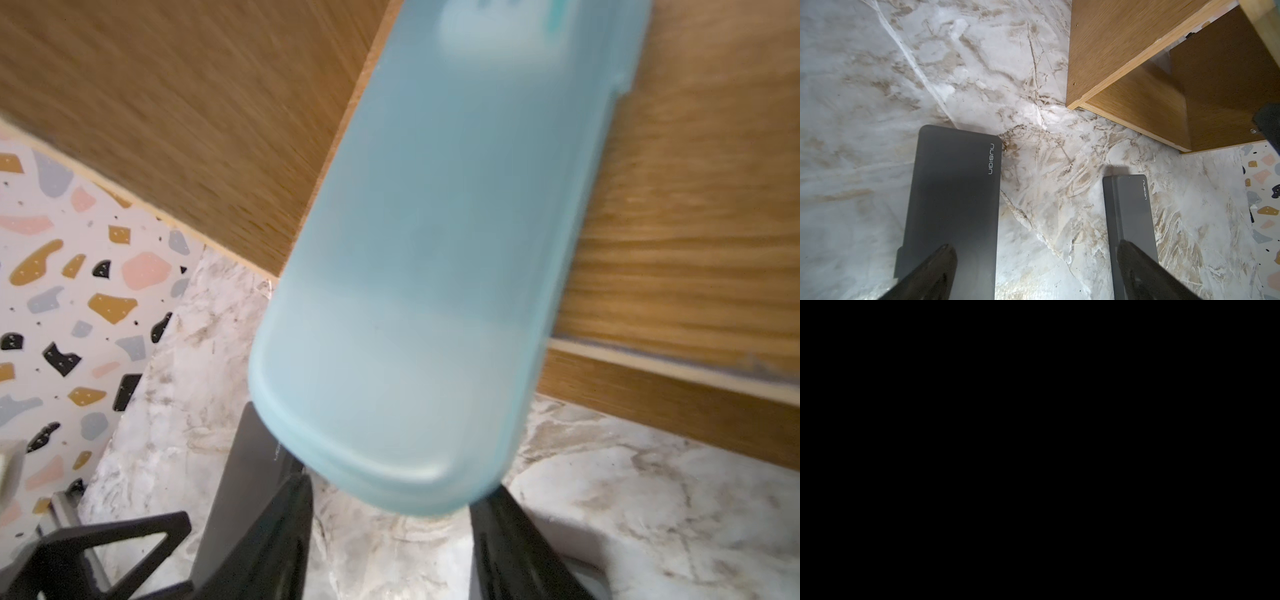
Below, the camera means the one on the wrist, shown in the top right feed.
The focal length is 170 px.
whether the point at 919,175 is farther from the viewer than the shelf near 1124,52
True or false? False
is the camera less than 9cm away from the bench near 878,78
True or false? False
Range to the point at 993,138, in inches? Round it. 6in
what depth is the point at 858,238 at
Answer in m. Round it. 0.13m
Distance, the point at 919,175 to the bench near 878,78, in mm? 95mm
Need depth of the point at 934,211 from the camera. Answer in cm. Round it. 13cm
